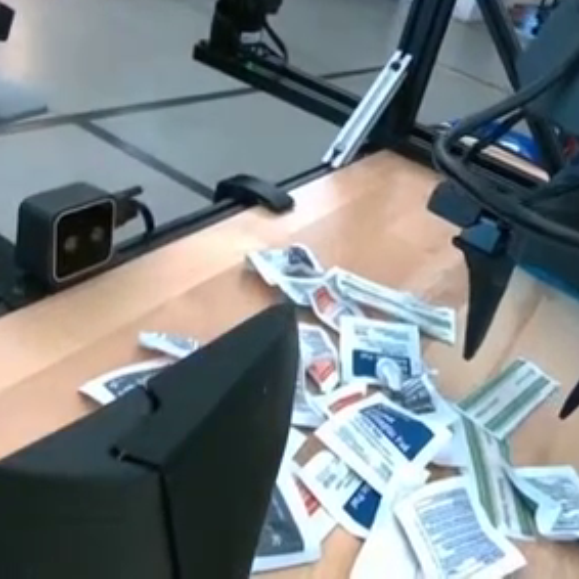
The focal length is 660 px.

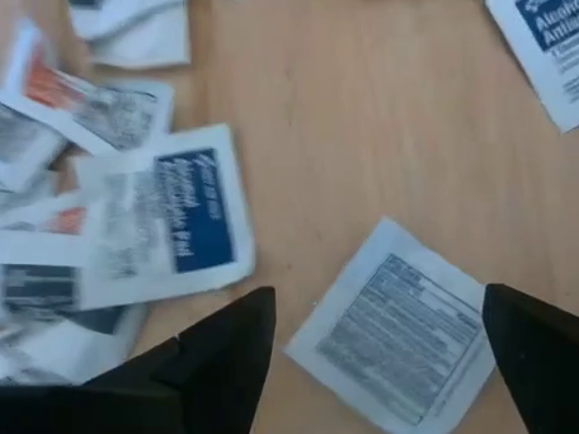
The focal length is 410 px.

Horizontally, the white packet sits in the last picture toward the right.
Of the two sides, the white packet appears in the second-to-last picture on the right.
